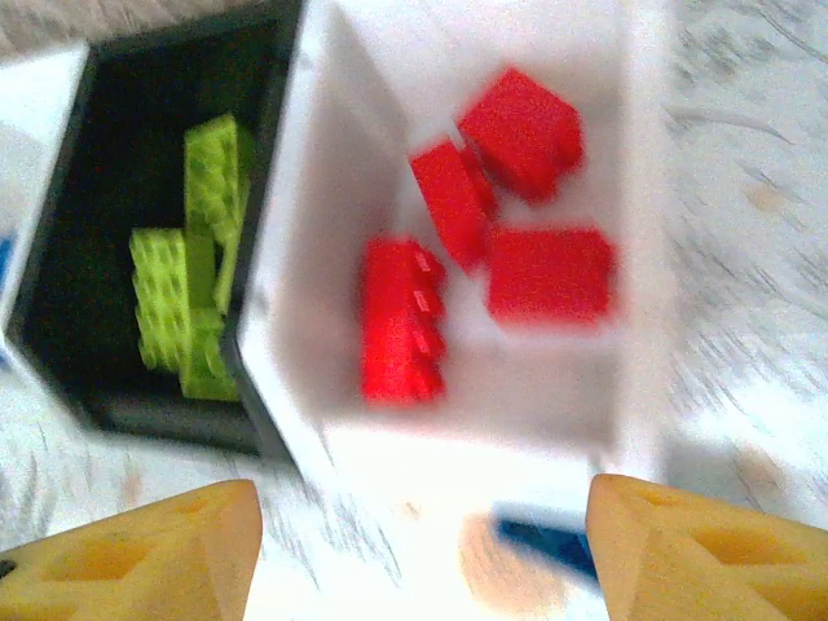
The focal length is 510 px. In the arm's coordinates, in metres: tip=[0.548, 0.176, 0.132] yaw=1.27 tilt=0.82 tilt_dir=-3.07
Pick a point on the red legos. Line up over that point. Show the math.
Red legos: at (401, 317)
Where the gripper would land: (505, 489)
Error right in the image ≈ -0.035 m
Error up in the image ≈ 0.060 m
Image right, in the arm's axes = (cos(yaw), sin(yaw)) = (cos(1.27), sin(1.27)) = (0.296, 0.955)
Image up, in the arm's axes = (-sin(yaw), cos(yaw)) = (-0.955, 0.296)
Move = error right × image right + error up × image up = -0.035 × (0.296, 0.955) + 0.060 × (-0.955, 0.296) = (-0.068, -0.016) m
Goal = tip + move = (0.548, 0.176) + (-0.068, -0.016) = (0.480, 0.160) m
Length of the move = √((-0.068)² + (-0.016)²) = 0.070 m
Lined up to begin with (within 0.02 m)? 0.070 ≥ 0.02, so no
